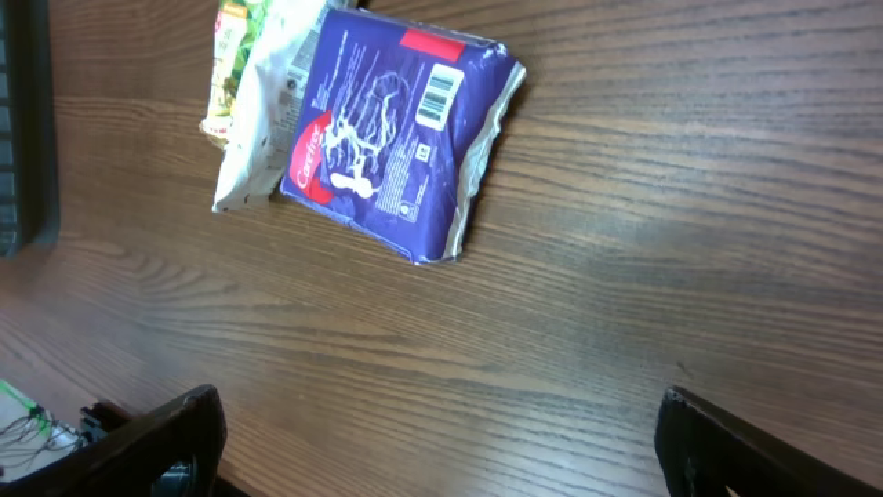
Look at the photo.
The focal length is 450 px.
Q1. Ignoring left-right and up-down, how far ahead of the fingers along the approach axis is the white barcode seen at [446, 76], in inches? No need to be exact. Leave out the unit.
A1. 7

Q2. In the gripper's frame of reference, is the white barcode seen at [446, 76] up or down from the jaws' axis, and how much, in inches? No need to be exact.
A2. up by 2

